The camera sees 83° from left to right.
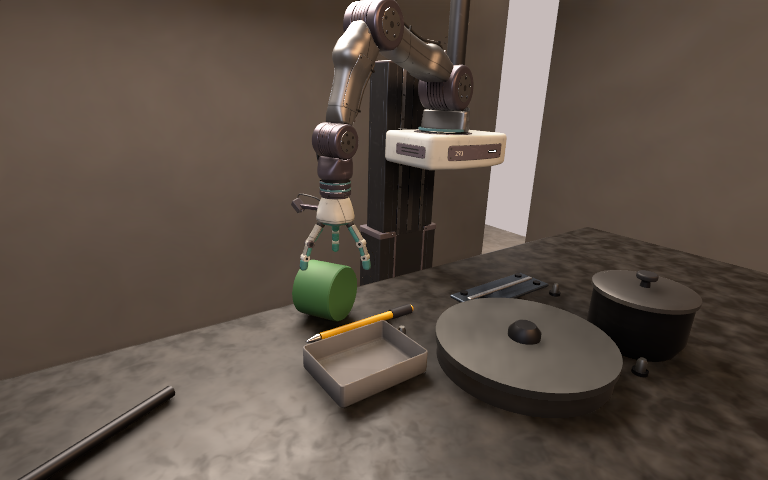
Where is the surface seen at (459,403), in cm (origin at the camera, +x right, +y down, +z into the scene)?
(11.5, 24.8, 65.5)

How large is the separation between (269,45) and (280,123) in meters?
0.40

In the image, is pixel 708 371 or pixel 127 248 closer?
pixel 708 371

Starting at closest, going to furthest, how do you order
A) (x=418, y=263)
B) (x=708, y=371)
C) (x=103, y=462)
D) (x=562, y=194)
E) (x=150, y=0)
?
(x=103, y=462) < (x=708, y=371) < (x=418, y=263) < (x=150, y=0) < (x=562, y=194)

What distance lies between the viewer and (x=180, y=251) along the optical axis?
7.454 feet

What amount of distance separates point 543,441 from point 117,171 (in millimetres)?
2120

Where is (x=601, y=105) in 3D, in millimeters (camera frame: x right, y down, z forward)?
(1380, -853, 2736)

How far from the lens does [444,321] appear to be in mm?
800

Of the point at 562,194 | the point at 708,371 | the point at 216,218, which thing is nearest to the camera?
the point at 708,371

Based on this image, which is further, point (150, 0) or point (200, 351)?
point (150, 0)

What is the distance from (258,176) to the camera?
2.41 meters

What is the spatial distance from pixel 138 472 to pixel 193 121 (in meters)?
1.95

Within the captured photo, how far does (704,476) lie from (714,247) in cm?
232.5

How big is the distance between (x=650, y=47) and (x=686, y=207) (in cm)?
93.6

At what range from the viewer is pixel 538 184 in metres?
3.19

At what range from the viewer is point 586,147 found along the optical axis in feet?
9.37

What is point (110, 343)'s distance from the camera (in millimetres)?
2191

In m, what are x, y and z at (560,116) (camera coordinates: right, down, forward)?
(1.216, -0.851, 2.970)

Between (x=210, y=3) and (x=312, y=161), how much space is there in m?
0.93

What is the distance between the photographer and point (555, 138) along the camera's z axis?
9.928 ft

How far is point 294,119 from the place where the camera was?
2445mm

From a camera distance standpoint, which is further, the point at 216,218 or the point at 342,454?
the point at 216,218

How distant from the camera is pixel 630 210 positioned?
2.69 m
